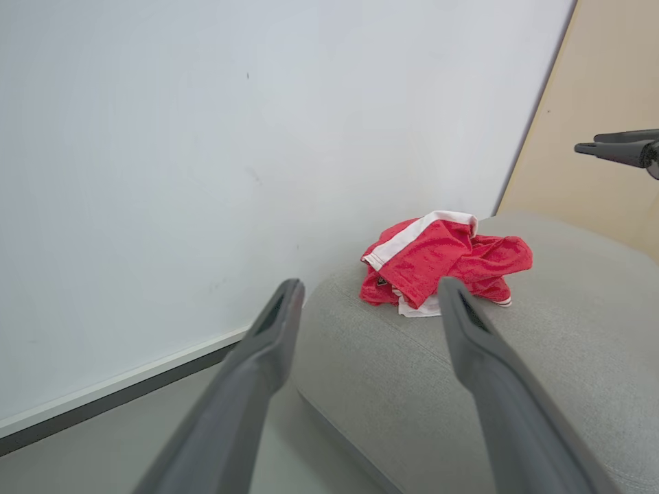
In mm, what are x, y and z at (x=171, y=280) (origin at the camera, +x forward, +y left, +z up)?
(623, 280, -61)

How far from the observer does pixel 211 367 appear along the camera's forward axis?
2.463ft

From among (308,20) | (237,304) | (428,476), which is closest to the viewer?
(428,476)

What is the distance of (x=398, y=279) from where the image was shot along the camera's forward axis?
462 millimetres

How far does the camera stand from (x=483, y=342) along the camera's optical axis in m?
0.07

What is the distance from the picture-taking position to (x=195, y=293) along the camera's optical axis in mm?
670

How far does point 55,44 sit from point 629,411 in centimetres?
79.0

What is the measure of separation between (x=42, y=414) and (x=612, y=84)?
1793mm

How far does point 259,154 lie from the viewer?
642 millimetres

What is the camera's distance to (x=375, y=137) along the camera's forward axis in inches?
32.80

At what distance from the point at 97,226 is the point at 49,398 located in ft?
1.00

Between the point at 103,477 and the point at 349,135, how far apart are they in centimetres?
77.7

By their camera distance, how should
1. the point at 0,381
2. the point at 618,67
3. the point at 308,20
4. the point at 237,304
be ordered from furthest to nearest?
the point at 618,67, the point at 237,304, the point at 308,20, the point at 0,381

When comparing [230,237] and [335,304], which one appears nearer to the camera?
[335,304]

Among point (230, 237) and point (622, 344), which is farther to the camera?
point (230, 237)

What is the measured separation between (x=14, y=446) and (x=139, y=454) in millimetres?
187

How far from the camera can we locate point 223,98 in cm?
55.5

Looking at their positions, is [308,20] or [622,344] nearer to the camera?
[622,344]

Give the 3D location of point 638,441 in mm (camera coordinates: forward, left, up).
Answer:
(315, -340, -215)

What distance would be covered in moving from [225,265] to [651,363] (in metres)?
0.72

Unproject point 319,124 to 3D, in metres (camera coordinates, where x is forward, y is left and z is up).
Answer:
(0.704, 0.019, 0.252)

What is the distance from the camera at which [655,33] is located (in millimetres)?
985

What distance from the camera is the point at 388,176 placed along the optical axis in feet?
3.06
